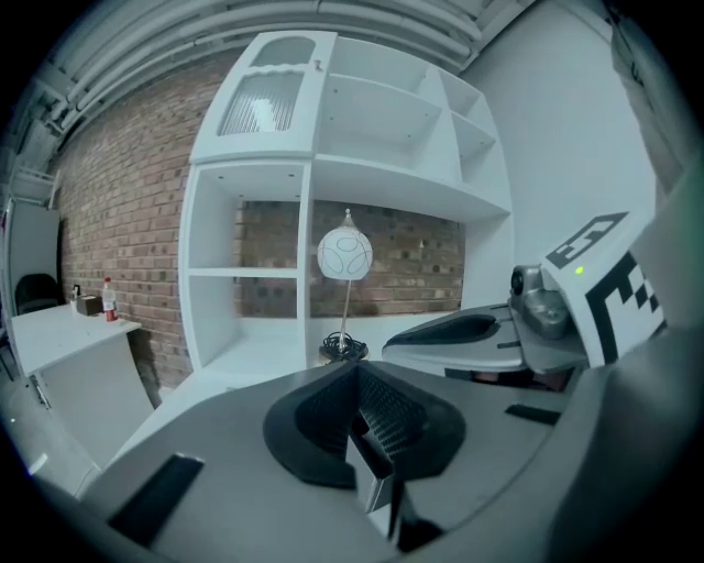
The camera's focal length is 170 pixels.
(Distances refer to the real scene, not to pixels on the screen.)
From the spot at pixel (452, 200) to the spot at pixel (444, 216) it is 17.2 centimetres.
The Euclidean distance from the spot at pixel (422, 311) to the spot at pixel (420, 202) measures 48.4 centimetres.
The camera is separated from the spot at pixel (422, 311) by 74.4 centimetres.
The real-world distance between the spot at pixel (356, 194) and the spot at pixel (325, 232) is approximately 20.0 centimetres.
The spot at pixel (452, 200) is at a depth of 46.9 centimetres.
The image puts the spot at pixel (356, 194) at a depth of 49.8 centimetres.
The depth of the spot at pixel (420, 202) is 52.5 centimetres.
